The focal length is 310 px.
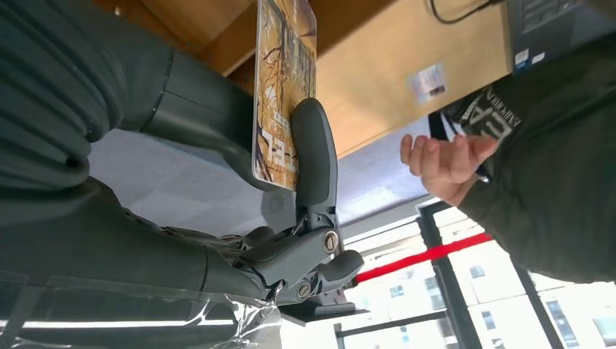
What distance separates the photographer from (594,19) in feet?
1.54

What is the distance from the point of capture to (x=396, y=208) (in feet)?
11.34

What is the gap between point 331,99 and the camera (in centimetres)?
50.8

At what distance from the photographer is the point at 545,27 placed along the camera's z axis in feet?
1.52

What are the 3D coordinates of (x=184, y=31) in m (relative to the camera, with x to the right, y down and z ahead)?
(-0.117, -0.140, 0.296)

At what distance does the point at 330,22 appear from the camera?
29.2 centimetres

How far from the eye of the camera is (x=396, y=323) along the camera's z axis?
3300 mm

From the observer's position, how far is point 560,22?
0.46 meters

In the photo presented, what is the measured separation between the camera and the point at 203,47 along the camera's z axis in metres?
0.31

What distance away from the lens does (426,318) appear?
3.16m
